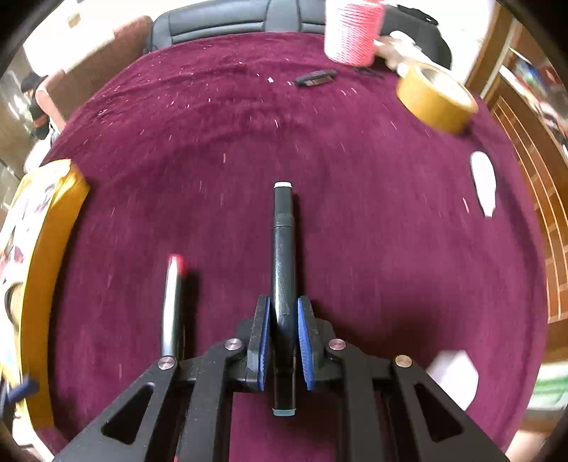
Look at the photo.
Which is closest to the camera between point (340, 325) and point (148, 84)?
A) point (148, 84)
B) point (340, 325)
B

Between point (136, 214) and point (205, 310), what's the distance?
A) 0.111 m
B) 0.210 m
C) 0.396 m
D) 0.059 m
A

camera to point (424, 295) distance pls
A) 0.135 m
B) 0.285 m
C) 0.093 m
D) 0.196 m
A

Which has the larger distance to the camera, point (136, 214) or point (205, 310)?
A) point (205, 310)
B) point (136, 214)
B

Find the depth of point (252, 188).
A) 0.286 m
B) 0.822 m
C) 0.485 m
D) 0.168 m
D

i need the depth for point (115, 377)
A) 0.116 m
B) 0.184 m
A

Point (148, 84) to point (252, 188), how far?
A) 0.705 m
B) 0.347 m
B

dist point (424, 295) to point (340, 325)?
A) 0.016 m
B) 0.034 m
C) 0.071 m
C

